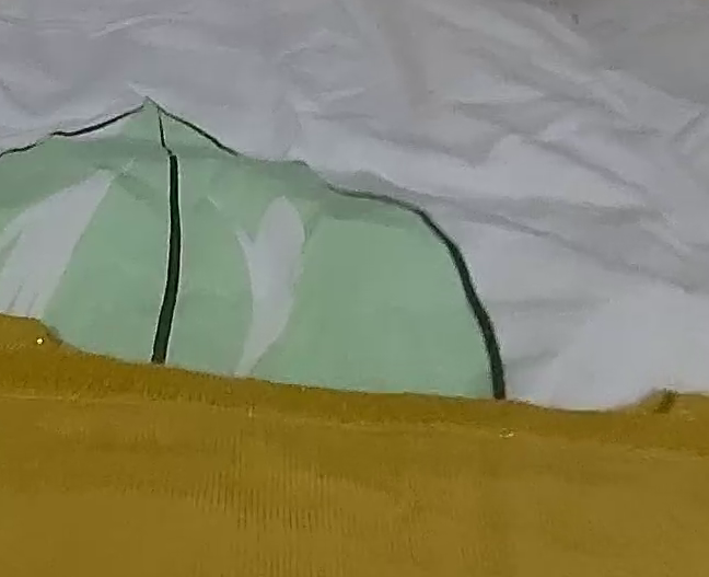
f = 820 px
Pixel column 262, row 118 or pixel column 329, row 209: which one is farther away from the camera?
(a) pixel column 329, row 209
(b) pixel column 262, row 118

b

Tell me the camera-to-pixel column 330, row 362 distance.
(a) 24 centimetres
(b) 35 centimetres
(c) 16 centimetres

a

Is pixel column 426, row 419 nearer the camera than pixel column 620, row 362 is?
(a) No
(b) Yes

b

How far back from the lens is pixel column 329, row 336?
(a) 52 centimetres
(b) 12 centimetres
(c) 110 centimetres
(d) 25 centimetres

d

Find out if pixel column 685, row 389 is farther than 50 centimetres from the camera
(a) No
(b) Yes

a

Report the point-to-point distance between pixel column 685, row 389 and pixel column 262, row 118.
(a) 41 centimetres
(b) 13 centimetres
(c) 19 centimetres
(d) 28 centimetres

c

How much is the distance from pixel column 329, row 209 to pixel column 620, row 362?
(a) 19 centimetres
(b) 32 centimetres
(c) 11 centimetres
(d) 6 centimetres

c

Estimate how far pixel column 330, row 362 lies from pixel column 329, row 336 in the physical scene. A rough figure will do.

1 centimetre

